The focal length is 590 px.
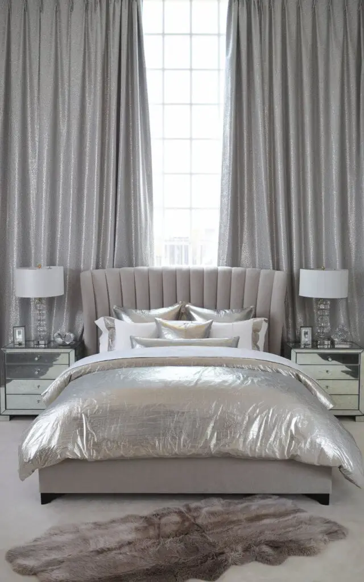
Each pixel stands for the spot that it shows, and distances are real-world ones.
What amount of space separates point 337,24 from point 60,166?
8.71ft

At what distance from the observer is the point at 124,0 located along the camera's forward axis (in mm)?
5023

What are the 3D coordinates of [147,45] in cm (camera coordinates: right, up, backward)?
(-31, 218, -527)

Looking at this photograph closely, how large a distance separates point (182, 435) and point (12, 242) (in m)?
2.80

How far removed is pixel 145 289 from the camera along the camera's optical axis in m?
5.02

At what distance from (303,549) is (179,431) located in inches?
32.4

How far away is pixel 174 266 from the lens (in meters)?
5.10

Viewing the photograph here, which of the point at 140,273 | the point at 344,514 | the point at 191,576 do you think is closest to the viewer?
the point at 191,576

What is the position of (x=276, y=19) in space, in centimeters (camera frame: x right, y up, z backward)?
(80, 231, -504)

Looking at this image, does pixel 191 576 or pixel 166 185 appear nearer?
pixel 191 576

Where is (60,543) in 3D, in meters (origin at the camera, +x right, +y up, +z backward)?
(-0.56, -1.16, -2.73)

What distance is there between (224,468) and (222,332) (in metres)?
1.52

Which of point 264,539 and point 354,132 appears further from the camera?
point 354,132

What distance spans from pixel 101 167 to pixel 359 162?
223 cm

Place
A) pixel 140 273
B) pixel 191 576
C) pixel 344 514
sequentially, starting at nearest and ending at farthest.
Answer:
1. pixel 191 576
2. pixel 344 514
3. pixel 140 273

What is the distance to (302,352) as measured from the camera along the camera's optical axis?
473 centimetres

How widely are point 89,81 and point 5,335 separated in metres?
2.31

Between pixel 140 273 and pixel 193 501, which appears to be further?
pixel 140 273

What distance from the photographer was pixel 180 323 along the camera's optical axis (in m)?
4.46

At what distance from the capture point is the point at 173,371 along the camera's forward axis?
3.47 m

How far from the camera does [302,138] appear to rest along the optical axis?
5.13 meters

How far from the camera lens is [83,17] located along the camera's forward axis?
198 inches

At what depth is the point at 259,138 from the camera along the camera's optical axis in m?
5.09
